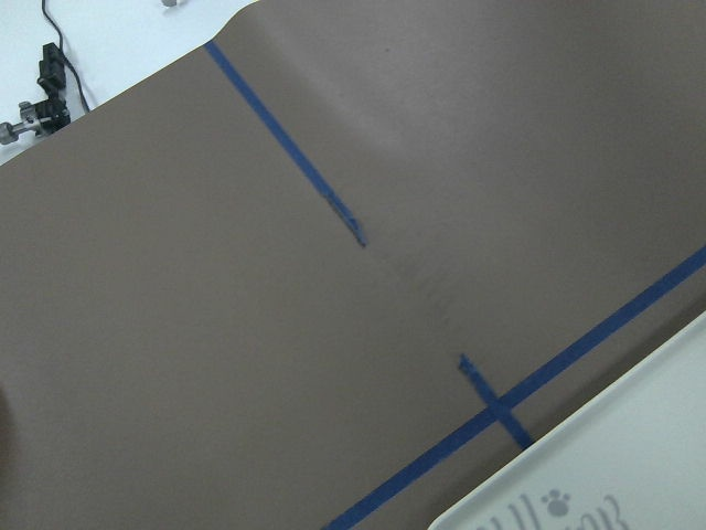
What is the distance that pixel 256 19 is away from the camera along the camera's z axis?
0.467 meters

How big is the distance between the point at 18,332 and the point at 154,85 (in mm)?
235

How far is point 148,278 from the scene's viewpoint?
0.389 metres

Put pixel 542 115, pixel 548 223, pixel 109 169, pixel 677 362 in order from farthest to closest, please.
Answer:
pixel 109 169, pixel 542 115, pixel 548 223, pixel 677 362

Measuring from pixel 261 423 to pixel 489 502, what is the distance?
15.1cm

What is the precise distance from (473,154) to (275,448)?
25.8 centimetres

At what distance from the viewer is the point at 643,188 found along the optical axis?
14.52 inches

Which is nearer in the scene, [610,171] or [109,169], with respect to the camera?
[610,171]

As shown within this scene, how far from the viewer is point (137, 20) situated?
61.1cm

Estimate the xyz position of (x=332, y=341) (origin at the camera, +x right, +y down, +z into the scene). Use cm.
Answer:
(-1.5, 5.1, 35.6)

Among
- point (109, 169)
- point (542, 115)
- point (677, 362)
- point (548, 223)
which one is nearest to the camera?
point (677, 362)

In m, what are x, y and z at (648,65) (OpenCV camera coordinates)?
(0.233, -0.160, 0.404)

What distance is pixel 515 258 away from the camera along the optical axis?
36.1 centimetres

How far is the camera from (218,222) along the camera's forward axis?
39.9 centimetres

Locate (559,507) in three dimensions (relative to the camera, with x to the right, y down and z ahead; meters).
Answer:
(0.122, 0.142, 0.303)

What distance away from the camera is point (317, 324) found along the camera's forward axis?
36.1cm

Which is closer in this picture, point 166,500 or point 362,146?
point 166,500

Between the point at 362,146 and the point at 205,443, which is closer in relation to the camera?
the point at 205,443

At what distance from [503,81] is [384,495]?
12.74 inches

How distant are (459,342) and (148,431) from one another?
0.720 feet

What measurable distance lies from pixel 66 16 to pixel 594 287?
671 mm

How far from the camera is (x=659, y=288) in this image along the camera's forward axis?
1.123ft

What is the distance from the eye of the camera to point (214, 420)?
346 millimetres
